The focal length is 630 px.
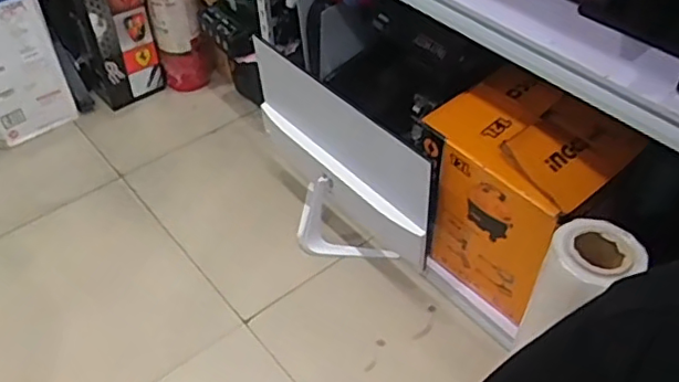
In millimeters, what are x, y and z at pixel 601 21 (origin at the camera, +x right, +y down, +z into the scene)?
(370, -240, 895)

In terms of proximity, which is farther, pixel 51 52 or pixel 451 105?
pixel 51 52

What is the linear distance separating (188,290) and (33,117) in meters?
0.80

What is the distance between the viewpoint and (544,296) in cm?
96.0

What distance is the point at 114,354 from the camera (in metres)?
1.34

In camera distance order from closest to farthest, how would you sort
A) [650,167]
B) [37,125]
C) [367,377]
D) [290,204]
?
[650,167] → [367,377] → [290,204] → [37,125]

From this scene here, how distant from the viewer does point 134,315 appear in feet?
4.65

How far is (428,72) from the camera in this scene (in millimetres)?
1372

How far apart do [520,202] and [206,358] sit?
716 mm

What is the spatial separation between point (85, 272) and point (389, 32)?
35.45 inches

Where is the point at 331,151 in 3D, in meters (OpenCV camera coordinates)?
(-0.018, -0.088, 1.412)

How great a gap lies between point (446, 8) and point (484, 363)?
722 millimetres

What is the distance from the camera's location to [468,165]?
115.6cm

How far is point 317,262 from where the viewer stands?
151.1cm

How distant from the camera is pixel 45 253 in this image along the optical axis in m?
1.55

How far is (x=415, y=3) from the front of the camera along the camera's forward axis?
1.04 metres

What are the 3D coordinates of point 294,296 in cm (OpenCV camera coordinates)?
(-10.3, 24.2, 145.3)

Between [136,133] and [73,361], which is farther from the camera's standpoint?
[136,133]

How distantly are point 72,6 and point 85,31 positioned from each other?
0.267 feet

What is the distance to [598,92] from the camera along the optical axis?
2.712 ft

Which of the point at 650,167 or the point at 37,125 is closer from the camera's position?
the point at 650,167

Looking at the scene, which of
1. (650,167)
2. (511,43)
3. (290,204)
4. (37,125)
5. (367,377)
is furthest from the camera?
(37,125)

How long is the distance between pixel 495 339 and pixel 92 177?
114.0 centimetres
